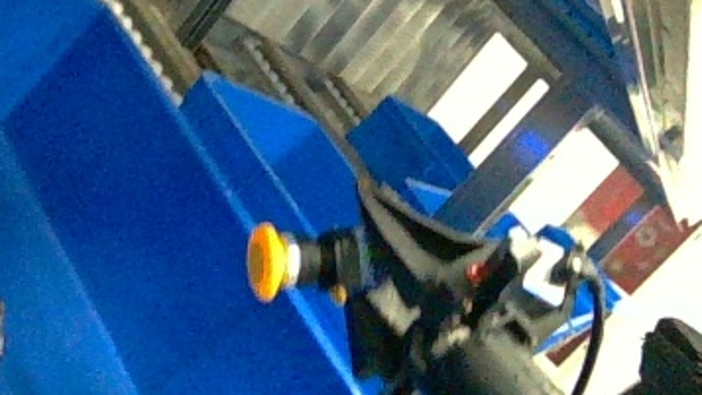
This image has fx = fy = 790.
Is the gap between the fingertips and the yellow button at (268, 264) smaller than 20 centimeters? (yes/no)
no

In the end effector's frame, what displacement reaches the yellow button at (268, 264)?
right: 0.1 centimeters, down: 17.6 centimeters and forward: 23.4 centimeters

